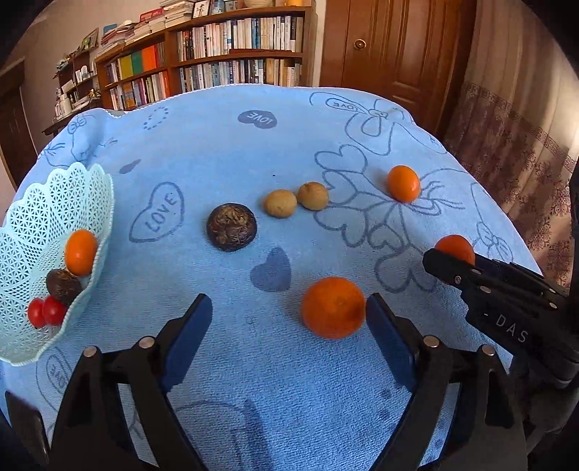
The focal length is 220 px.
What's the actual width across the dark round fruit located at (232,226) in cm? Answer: Around 3.9 cm.
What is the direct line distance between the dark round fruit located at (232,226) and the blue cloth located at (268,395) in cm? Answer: Around 11.8 cm.
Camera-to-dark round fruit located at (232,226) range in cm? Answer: Around 16.2 cm.
